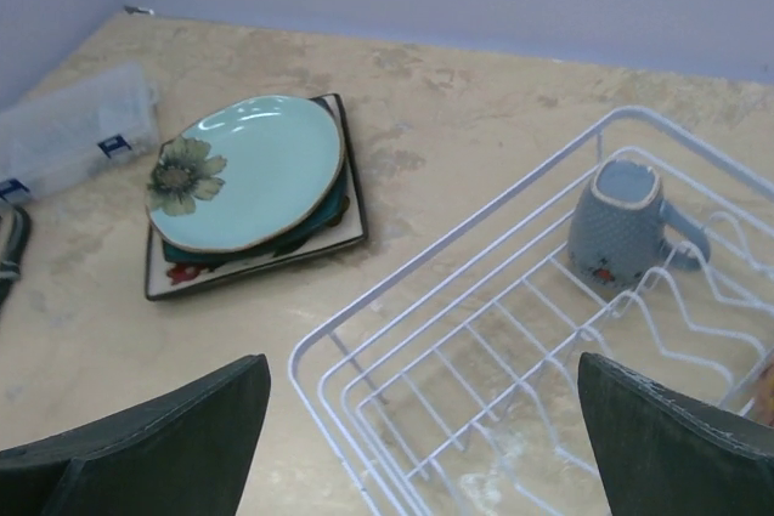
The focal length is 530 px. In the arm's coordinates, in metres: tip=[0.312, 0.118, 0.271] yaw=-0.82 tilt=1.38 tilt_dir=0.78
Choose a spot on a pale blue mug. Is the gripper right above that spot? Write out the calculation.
Pale blue mug: pixel (617, 245)
Where the gripper would land: (486, 511)
Error right in the picture ~ 0.108 m
Error up in the picture ~ 0.148 m
Picture right, in the arm's axes = (cos(yaw), sin(yaw)) = (cos(-0.82), sin(-0.82)) = (0.682, -0.731)
Picture up, in the arm's axes = (-sin(yaw), cos(yaw)) = (0.731, 0.682)
Move = error right * picture right + error up * picture up = 0.108 * (0.682, -0.731) + 0.148 * (0.731, 0.682) = (0.182, 0.022) m
New position = tip + move = (0.312, 0.118) + (0.182, 0.022) = (0.494, 0.140) m
Distance to move = sqrt(0.182**2 + 0.022**2) = 0.183 m
Lined up (within 0.02 m)? 0.183 >= 0.02, so no
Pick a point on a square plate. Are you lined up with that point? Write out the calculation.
Square plate: pixel (174, 279)
Where the gripper would land: (486, 511)
Error right in the picture ~ -0.269 m
Error up in the picture ~ 0.197 m
Picture right, in the arm's axes = (cos(yaw), sin(yaw)) = (cos(-0.82), sin(-0.82)) = (0.682, -0.731)
Picture up, in the arm's axes = (-sin(yaw), cos(yaw)) = (0.731, 0.682)
Move = error right * picture right + error up * picture up = -0.269 * (0.682, -0.731) + 0.197 * (0.731, 0.682) = (-0.039, 0.331) m
New position = tip + move = (0.312, 0.118) + (-0.039, 0.331) = (0.273, 0.449) m
Distance to move = sqrt((-0.039)**2 + 0.331**2) = 0.333 m
Lined up (within 0.02 m)? 0.333 >= 0.02, so no
